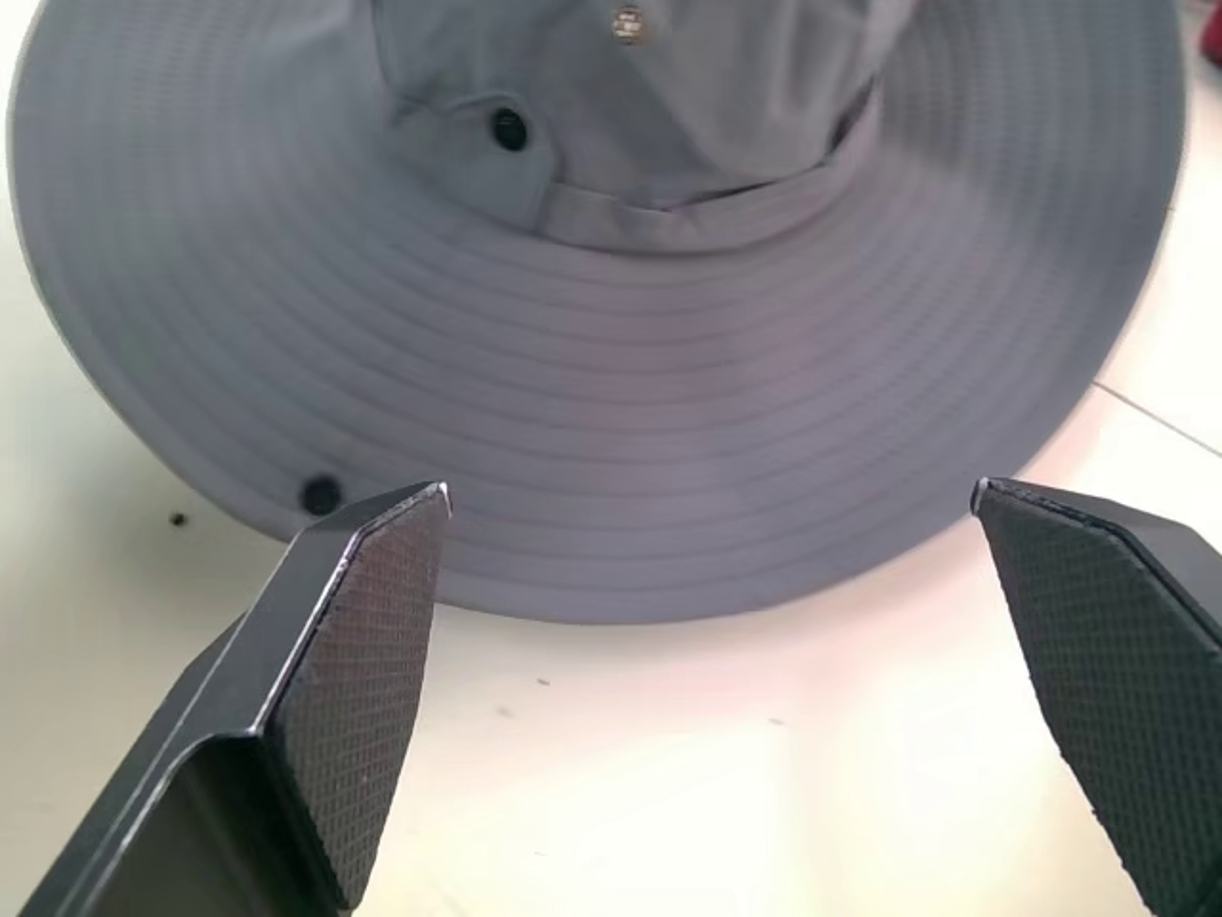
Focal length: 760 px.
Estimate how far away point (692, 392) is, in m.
0.160
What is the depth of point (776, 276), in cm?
16.9
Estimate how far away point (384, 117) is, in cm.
16.2
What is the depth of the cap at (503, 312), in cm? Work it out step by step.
Real size ~ 23.3 cm
Edges: (50, 312), (1129, 312)
Size in the image = 1129 - 50 = 1079 px
Depth = focal length * real size / size in the image = 760 * 23.3 / 1079 = 16.4 cm
